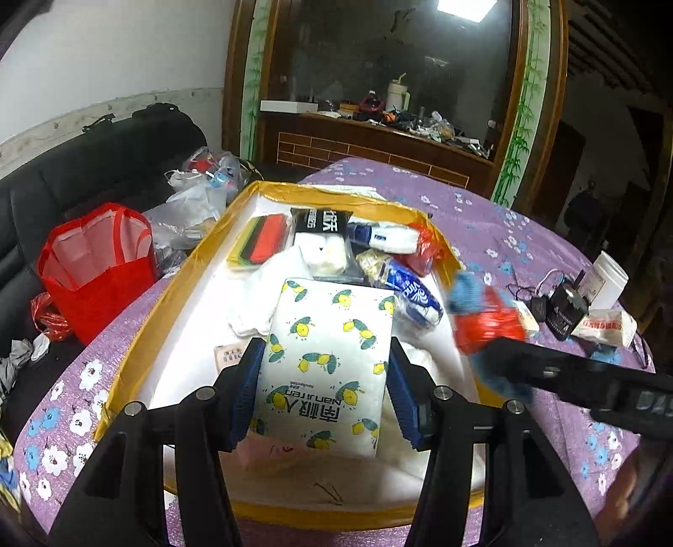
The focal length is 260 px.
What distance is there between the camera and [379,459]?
119mm

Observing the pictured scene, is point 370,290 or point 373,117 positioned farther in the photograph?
point 373,117

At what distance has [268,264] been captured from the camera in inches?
6.88

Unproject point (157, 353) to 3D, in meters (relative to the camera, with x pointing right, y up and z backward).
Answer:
(-0.104, -0.049, -0.133)

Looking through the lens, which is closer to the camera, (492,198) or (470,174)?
(470,174)

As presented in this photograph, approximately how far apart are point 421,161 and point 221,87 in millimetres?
1354

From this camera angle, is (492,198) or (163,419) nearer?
(163,419)

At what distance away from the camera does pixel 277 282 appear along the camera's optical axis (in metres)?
0.168

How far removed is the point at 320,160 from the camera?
119.9cm

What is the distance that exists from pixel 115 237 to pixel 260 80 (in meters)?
1.171

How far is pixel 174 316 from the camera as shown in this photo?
155 millimetres

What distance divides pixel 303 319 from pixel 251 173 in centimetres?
115.9

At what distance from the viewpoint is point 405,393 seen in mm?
79

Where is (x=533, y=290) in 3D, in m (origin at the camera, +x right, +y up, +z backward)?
(0.309, -0.023, -0.289)

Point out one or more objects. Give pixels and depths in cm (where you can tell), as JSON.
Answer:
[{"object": "white tissue pack", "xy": [328, 362], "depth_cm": 9.5}, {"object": "white packet", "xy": [605, 328]}, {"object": "yellow-rimmed box", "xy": [197, 261], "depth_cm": 18.5}, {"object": "black sofa", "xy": [84, 168]}, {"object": "red bag", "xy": [425, 248], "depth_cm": 26.0}, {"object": "white jar", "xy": [608, 280]}]

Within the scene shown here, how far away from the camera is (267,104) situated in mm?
1083

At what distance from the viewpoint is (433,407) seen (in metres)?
0.070

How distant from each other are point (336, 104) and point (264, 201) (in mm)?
1222
